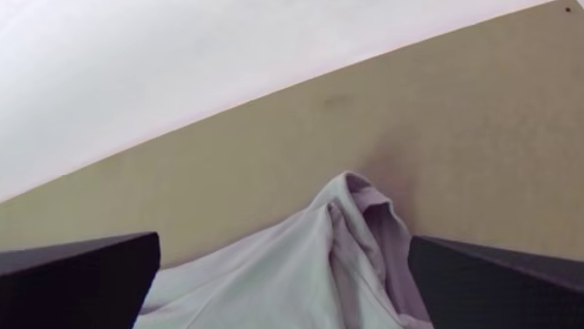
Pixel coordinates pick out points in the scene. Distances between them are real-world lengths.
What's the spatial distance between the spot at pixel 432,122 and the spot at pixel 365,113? 0.068 m.
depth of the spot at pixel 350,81 0.415 m.
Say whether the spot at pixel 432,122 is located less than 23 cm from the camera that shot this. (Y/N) N.
